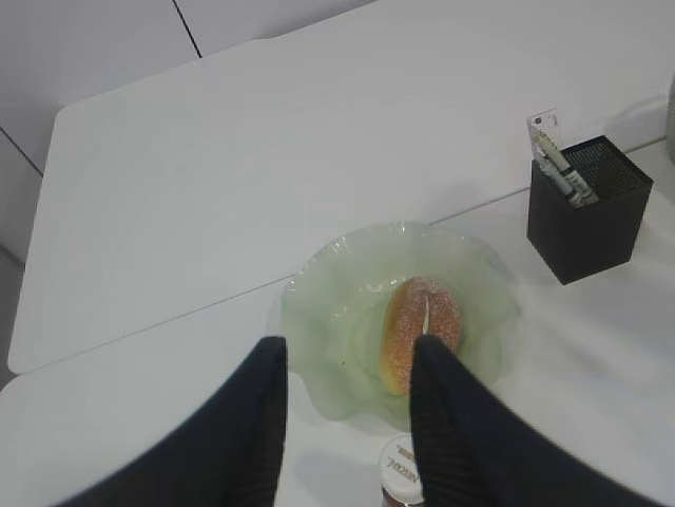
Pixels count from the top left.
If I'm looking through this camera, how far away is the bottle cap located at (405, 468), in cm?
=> I'd estimate 27.6 centimeters.
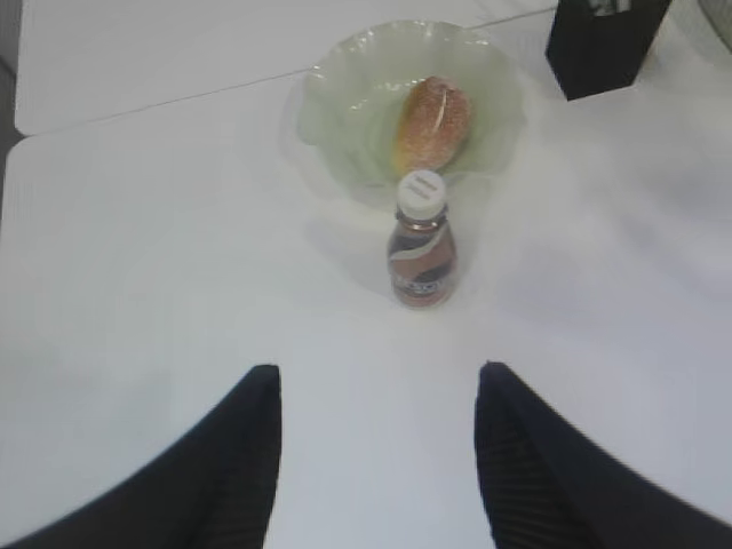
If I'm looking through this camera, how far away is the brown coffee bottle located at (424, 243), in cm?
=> I'd estimate 40.5 centimeters.
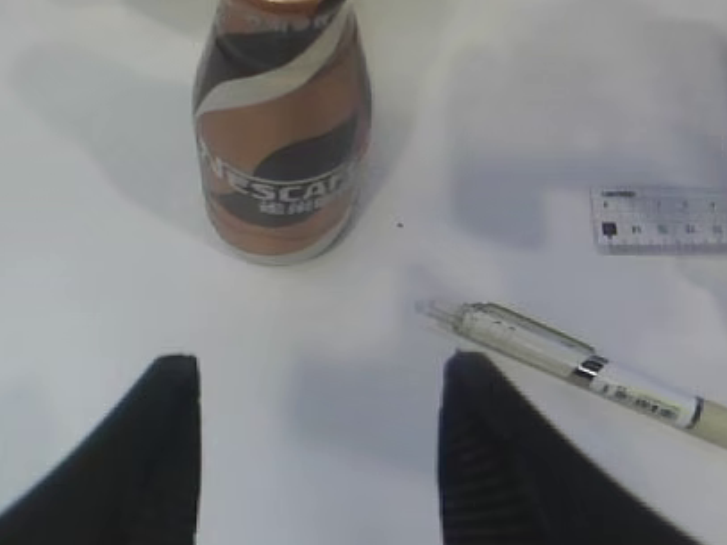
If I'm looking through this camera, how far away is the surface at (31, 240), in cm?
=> I'd estimate 32.3 centimeters.
